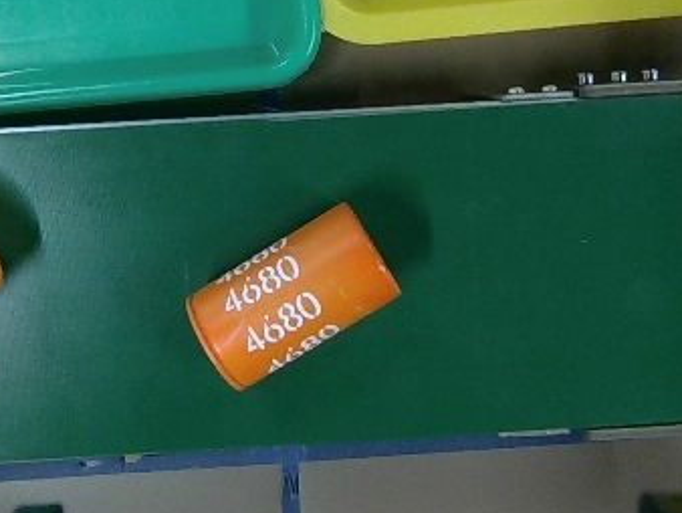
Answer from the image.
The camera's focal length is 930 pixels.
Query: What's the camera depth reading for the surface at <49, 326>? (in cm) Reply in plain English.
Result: Seen from the camera, the surface at <49, 326> lies at a depth of 42.4 centimeters.
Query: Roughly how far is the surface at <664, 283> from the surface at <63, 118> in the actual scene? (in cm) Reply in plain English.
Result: Going straight from the surface at <664, 283> to the surface at <63, 118> covers 29.6 centimeters.
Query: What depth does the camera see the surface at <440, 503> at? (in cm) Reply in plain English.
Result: Seen from the camera, the surface at <440, 503> lies at a depth of 52.1 centimeters.
